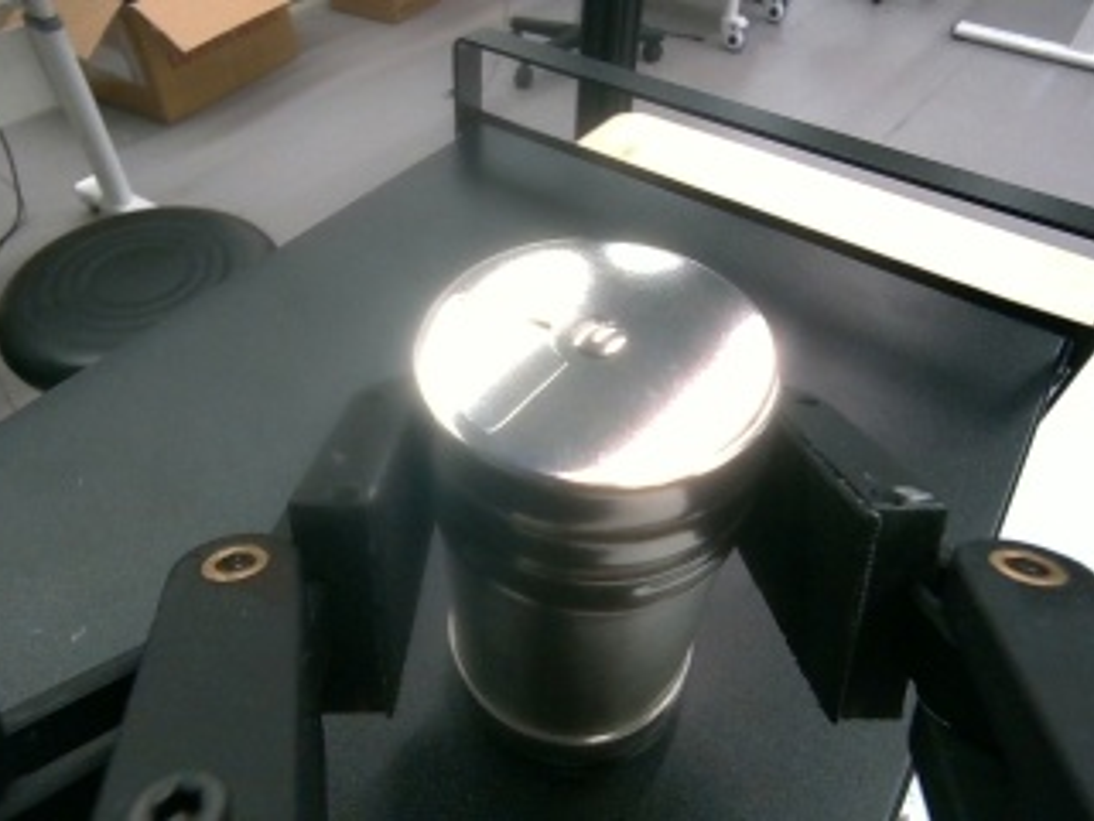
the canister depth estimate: 6.2 centimetres.
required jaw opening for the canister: 2.9 centimetres.
